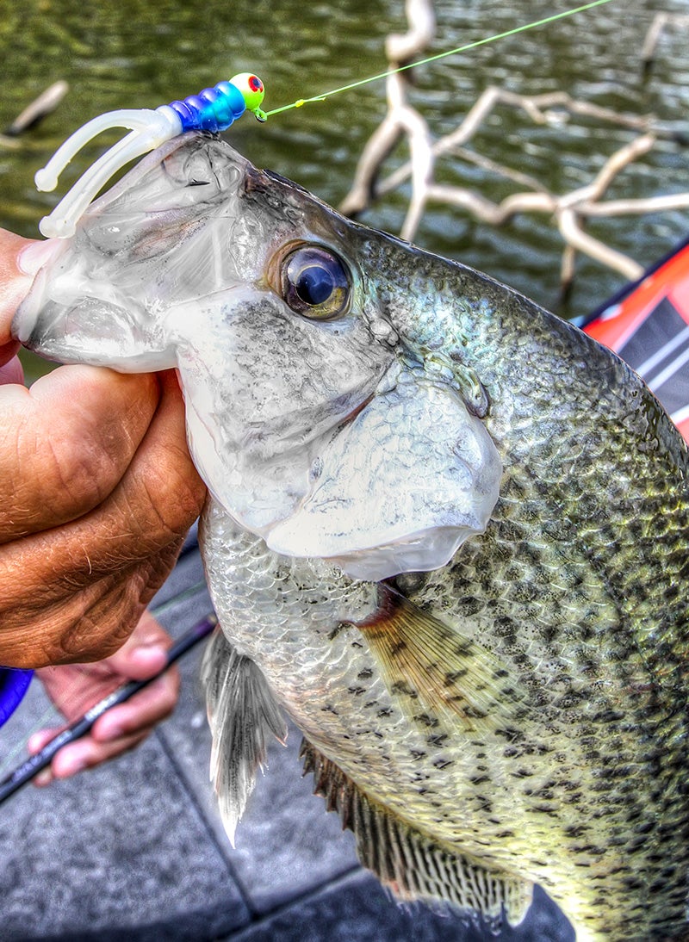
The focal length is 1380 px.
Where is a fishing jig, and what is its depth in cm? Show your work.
Pixel: (141, 141)
Edges: (40, 222), (257, 77)
Span in the image = sqrt((257 - 40)**2 + (222 - 77)**2) = 261 px
Actual span ~ 4.8 cm
Distance from the camera = focal length * actual span / span in the image = 1380 * 4.8 / 261 = 25.4 cm
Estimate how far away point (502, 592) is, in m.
0.293
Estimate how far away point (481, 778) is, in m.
0.315
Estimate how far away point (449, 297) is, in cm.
28.7
